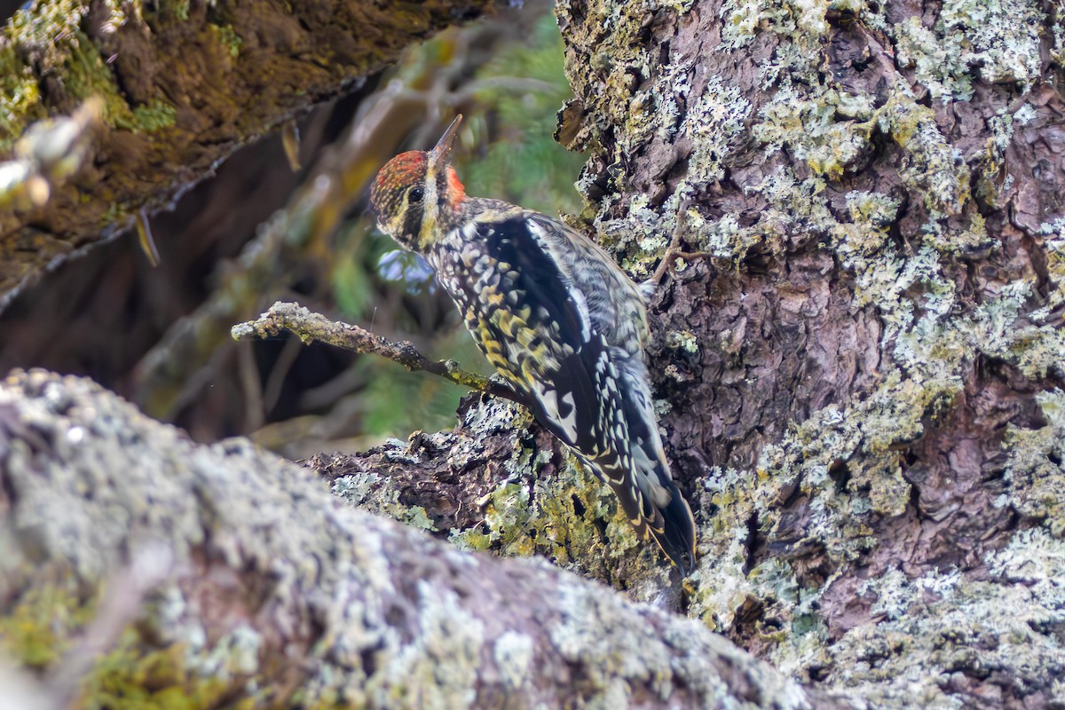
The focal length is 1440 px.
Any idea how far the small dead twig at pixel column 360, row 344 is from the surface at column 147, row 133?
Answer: 10.5 centimeters
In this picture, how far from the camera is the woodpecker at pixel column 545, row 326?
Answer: 56.8 centimeters
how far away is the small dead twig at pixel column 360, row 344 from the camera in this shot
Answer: 47.8 centimeters
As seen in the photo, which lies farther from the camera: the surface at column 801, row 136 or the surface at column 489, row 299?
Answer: the surface at column 489, row 299
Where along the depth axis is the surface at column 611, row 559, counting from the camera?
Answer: 49.4 centimeters
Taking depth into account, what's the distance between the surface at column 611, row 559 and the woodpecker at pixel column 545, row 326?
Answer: 11.2 centimeters
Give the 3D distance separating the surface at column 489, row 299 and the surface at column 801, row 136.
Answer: 16.0 centimeters
